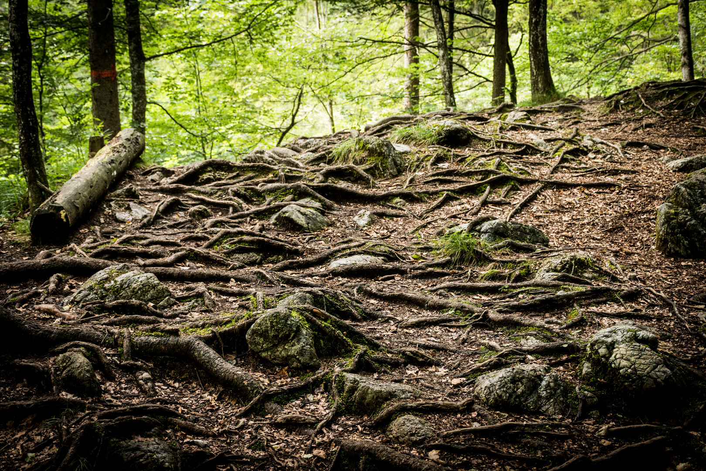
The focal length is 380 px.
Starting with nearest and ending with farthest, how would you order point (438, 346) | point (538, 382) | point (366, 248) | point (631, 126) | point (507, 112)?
point (538, 382)
point (438, 346)
point (366, 248)
point (631, 126)
point (507, 112)

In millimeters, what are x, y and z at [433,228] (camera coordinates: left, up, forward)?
(-1676, 150, 7980)

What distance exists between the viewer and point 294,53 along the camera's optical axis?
16766 millimetres

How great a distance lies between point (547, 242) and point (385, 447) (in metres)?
5.51

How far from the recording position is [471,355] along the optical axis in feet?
13.8

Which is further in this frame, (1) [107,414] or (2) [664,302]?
(2) [664,302]

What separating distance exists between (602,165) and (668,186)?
1856 millimetres

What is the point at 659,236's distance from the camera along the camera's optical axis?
6.26 m

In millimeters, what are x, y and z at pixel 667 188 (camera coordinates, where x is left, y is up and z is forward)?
(-6425, 957, 7824)

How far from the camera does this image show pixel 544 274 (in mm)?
5645

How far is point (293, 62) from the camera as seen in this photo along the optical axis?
55.7 feet

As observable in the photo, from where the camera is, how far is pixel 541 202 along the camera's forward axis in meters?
8.59

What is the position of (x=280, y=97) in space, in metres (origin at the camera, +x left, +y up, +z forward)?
(3.62, 6.86, 19.09)

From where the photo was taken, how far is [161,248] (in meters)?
6.48

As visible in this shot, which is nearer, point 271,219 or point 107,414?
point 107,414

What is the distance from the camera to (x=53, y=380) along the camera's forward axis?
9.83 feet

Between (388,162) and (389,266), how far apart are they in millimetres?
4855

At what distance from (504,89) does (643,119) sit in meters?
4.83

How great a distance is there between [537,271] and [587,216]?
115 inches

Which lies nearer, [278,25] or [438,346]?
[438,346]

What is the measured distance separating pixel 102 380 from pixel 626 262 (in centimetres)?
712

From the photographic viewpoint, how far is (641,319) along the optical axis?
4578 millimetres

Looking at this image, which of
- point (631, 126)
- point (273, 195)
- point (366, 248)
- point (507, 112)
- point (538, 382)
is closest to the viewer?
point (538, 382)
